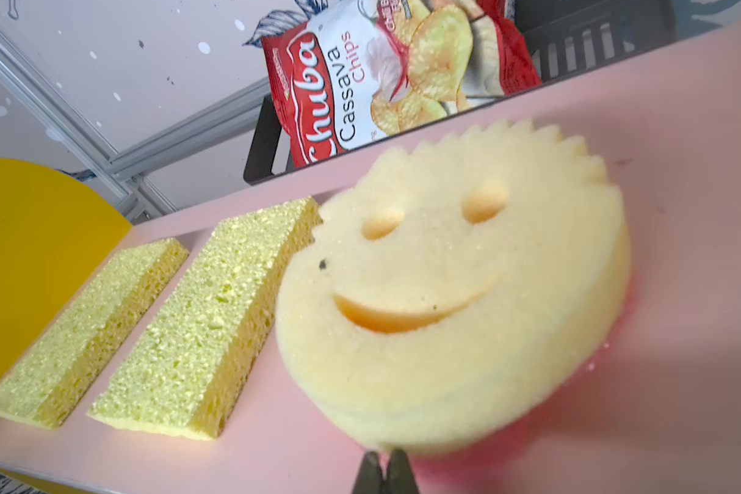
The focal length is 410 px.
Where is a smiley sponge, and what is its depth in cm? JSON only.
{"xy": [454, 281], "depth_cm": 9.7}
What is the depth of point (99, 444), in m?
0.192
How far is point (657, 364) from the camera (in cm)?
10.2
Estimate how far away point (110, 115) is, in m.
0.675
